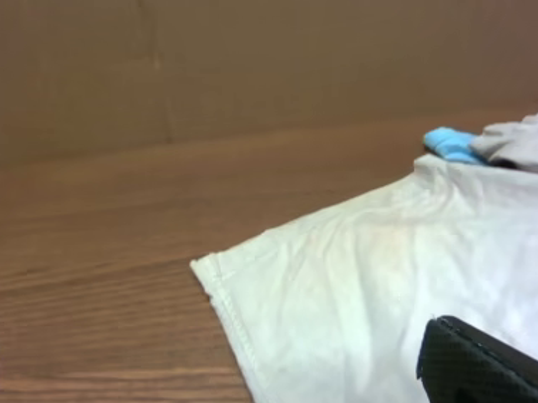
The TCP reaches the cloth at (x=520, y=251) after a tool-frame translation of 20.1 cm to the right, 9.8 cm down and 17.5 cm forward.
